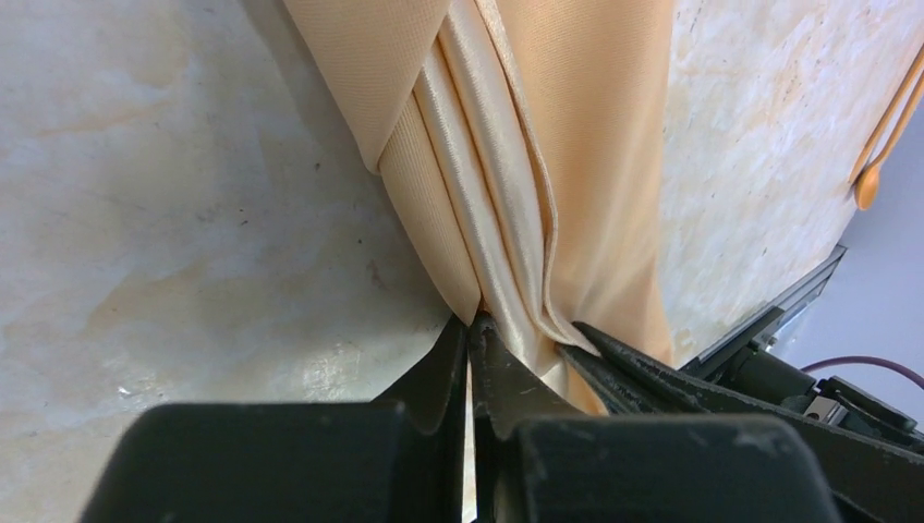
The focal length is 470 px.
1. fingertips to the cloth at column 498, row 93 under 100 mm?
yes
